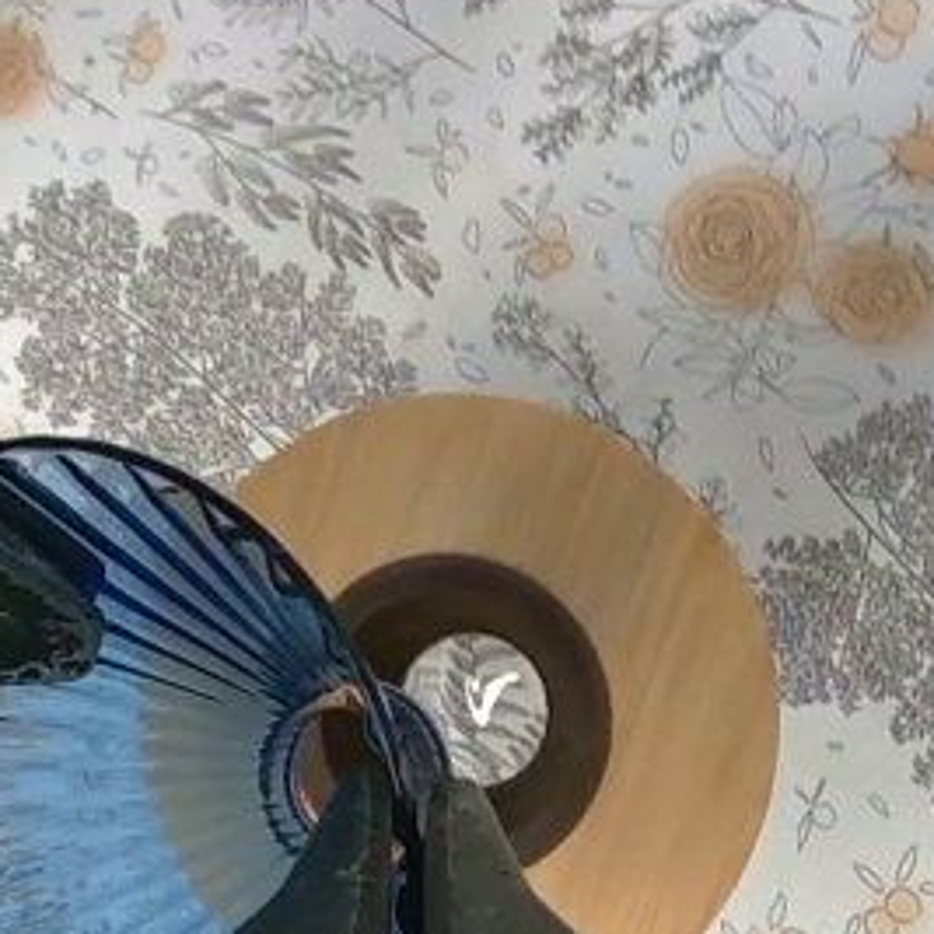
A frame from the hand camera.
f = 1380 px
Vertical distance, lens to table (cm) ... 38.9
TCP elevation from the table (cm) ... 24.6
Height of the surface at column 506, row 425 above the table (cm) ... 14.5
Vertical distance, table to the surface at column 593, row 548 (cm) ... 14.5
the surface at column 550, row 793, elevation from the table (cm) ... 14.3
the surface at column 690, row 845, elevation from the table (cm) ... 14.5
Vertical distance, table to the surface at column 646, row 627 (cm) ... 14.5
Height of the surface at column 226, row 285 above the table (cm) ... 0.0
